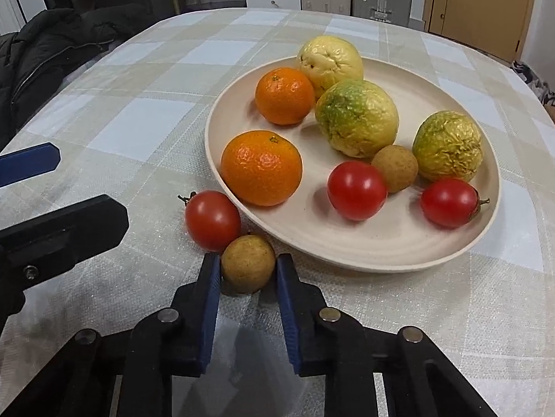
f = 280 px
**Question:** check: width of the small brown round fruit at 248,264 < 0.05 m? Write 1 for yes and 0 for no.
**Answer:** 1

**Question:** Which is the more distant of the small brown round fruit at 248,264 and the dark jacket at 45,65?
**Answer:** The dark jacket is more distant.

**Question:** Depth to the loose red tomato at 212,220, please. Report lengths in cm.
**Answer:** Roughly 12.4 cm from the viewpoint.

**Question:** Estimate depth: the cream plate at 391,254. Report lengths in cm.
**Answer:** Close to 12.2 cm.

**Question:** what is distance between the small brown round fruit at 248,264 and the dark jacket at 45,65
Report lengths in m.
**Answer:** Estimated: 0.706 m.

